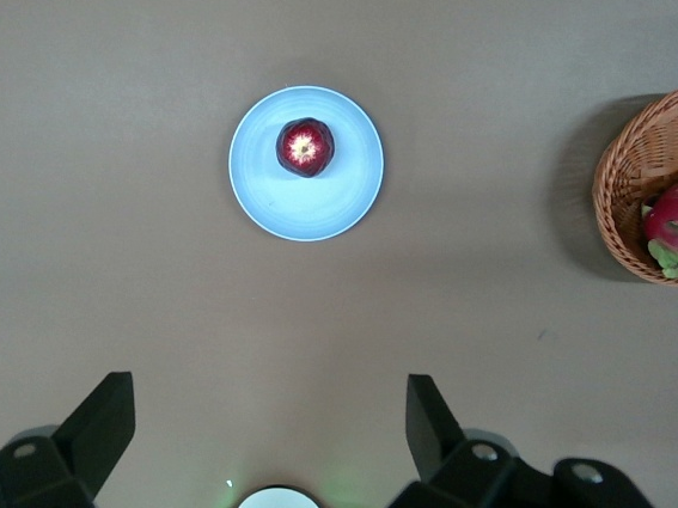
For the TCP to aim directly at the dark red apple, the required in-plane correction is 18 mm to the right and 118 mm up.
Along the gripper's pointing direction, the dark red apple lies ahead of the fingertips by 381 mm.
